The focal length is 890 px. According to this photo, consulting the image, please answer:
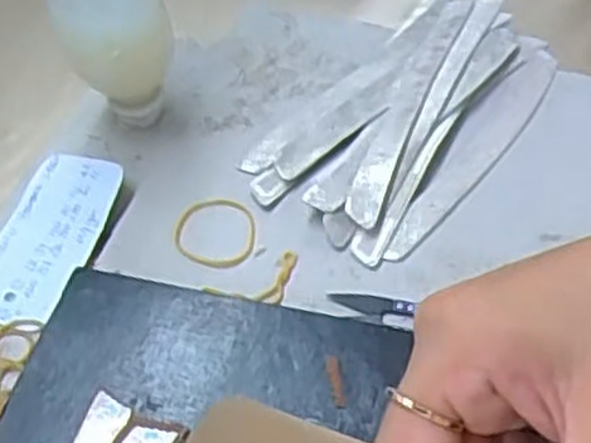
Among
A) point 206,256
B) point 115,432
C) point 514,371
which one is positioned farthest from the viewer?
point 206,256

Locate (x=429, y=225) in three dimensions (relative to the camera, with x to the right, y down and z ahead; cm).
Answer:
(7.1, 0.2, 46.9)

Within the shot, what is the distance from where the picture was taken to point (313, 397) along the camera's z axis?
386 mm

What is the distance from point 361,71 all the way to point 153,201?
151 millimetres

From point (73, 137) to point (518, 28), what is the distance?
281 mm

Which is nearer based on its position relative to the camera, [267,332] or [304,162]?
[267,332]

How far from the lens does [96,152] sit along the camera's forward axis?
0.504m

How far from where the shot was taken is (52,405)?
0.387 metres

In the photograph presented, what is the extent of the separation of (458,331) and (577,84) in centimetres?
36.7

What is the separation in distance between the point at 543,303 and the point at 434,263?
0.249m

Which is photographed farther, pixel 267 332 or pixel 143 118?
pixel 143 118

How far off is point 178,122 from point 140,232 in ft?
0.265

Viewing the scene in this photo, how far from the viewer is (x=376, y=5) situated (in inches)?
23.49

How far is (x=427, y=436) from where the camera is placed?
0.675 ft

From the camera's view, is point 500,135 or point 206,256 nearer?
point 206,256

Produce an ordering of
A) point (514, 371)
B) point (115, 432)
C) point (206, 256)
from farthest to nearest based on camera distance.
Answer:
point (206, 256), point (115, 432), point (514, 371)

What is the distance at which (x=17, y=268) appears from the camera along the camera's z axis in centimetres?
45.6

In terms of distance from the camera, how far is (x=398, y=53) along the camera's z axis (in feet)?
1.777

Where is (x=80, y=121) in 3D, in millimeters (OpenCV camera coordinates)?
(-123, -57, 513)

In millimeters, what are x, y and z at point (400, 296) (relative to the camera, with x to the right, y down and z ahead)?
(52, 37, 442)

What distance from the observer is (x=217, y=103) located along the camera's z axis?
1.737ft

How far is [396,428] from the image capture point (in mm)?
207
